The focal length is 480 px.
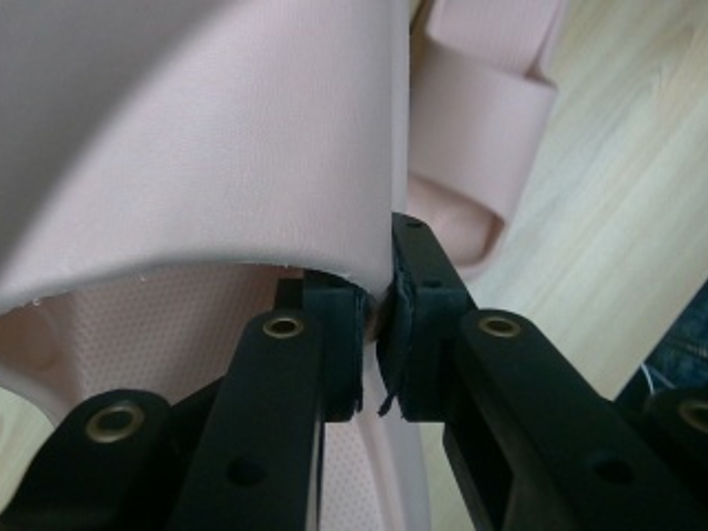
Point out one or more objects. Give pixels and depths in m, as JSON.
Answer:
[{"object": "pink slipper", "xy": [483, 122], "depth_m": 0.280}]

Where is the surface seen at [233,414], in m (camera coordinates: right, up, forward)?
(-0.015, -0.019, 0.061)

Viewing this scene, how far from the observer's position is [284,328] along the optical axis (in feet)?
0.274

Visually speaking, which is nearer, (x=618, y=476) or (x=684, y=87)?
(x=618, y=476)

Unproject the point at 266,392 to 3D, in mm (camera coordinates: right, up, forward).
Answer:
(-12, -17, 65)

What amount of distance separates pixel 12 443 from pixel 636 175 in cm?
50.1

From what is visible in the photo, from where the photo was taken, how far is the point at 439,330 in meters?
0.088

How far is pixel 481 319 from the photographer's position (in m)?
0.083

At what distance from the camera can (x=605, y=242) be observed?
1.161ft

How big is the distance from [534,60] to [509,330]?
0.966 ft

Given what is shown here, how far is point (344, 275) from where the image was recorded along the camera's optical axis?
0.096 metres

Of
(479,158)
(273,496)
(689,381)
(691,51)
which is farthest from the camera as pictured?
(689,381)

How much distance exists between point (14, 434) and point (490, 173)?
0.386 m

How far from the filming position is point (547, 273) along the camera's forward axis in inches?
13.91

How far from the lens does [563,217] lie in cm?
35.3

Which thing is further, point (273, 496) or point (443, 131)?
point (443, 131)

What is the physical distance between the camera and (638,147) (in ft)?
1.158
